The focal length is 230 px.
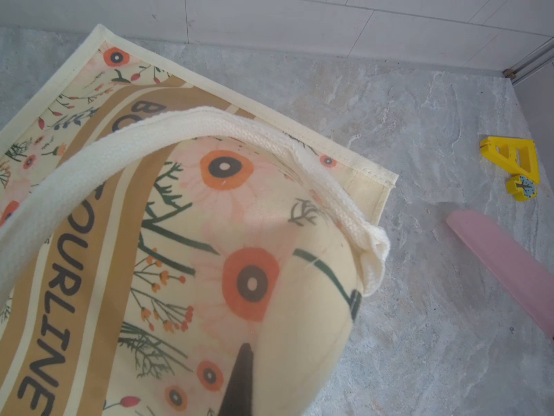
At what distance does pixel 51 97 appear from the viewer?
305 millimetres

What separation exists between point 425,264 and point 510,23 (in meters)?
0.473

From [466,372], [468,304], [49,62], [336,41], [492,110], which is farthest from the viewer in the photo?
[492,110]

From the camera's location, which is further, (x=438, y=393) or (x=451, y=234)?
(x=451, y=234)

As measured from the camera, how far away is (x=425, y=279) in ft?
1.341

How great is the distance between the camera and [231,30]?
410 mm

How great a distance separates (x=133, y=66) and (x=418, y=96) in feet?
1.773

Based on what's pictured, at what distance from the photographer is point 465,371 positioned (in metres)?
0.387

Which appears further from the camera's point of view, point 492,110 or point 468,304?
point 492,110

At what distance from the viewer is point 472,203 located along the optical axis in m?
0.478

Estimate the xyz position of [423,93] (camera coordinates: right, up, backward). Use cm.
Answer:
(30.1, 22.2, -52.0)

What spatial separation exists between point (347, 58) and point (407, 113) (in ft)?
0.515

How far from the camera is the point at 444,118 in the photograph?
518 millimetres

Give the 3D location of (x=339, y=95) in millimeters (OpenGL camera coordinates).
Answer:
(116, 197, -457)

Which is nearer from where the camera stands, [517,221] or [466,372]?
[466,372]

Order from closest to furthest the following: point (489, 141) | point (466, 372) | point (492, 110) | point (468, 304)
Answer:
point (466, 372), point (468, 304), point (489, 141), point (492, 110)

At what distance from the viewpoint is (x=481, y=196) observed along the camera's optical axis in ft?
1.606

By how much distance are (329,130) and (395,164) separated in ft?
0.450

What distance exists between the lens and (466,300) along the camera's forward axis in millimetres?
421

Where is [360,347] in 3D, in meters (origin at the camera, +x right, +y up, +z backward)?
(0.122, -0.193, -0.349)

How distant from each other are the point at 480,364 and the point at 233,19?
0.669 metres

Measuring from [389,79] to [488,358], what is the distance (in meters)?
0.500

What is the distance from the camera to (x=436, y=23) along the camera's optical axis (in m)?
0.472
